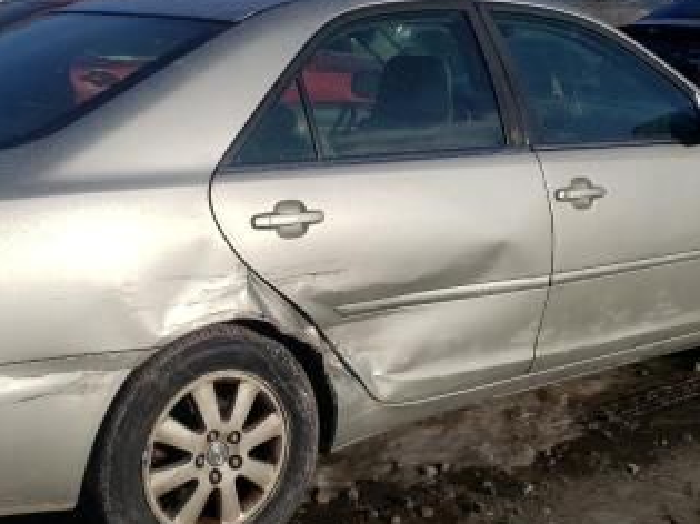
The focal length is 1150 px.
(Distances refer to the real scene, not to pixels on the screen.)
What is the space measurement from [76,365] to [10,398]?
7.1 inches

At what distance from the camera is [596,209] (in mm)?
3887

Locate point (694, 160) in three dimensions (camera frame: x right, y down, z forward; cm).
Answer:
(125, -37, 428)

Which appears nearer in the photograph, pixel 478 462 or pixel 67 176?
pixel 67 176

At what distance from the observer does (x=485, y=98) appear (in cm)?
377

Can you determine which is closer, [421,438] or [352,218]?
[352,218]

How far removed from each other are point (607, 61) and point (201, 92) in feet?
5.81

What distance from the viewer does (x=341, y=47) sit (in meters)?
3.50

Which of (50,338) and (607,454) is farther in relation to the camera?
(607,454)

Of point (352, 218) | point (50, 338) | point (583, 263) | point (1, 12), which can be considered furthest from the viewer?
point (1, 12)

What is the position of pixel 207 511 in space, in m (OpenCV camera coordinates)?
(-0.39, 0.69, 3.13)

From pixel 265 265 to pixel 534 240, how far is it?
1.03m

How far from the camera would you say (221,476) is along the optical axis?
122 inches

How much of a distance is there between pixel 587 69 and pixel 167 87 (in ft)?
5.69

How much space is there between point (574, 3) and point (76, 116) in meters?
10.2

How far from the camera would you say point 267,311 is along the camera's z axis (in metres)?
3.10

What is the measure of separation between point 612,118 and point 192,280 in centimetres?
187

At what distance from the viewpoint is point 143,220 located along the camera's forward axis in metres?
2.86

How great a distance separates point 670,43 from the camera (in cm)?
1027

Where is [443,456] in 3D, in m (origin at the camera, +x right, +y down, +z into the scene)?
(0.32, 0.68, 4.02)

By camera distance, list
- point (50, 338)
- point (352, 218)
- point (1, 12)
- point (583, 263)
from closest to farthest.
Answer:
point (50, 338) → point (352, 218) → point (583, 263) → point (1, 12)

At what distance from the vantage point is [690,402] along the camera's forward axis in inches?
181

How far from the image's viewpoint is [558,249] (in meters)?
3.79
